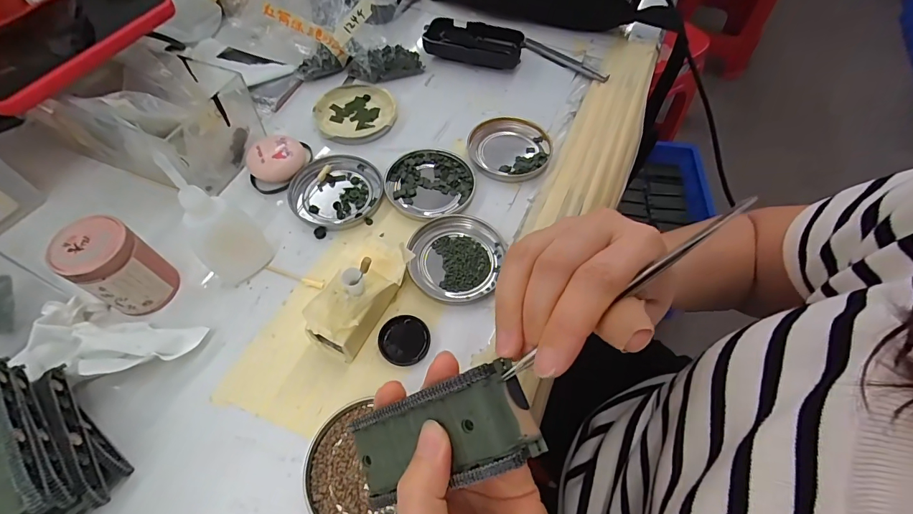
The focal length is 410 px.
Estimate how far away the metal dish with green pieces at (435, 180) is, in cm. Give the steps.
Edges: (385, 184), (474, 184)
Actual size ≈ 8.1 cm
Size in the image = 474 - 385 = 89 px
Distance from the camera = focal length * actual size / size in the image = 410 * 8.1 / 89 = 37.3 cm
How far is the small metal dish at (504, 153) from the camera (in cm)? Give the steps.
Edges: (466, 149), (552, 149)
Actual size ≈ 8.3 cm
Size in the image = 552 - 466 = 86 px
Distance from the camera = focal length * actual size / size in the image = 410 * 8.3 / 86 = 39.6 cm
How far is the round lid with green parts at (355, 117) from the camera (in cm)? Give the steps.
Edges: (312, 113), (397, 113)
Actual size ≈ 8.5 cm
Size in the image = 397 - 312 = 85 px
Distance from the camera = focal length * actual size / size in the image = 410 * 8.5 / 85 = 41.0 cm
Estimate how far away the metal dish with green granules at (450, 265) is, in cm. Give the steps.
Edges: (404, 250), (506, 250)
Actual size ≈ 8.2 cm
Size in the image = 506 - 404 = 102 px
Distance from the camera = focal length * actual size / size in the image = 410 * 8.2 / 102 = 33.0 cm
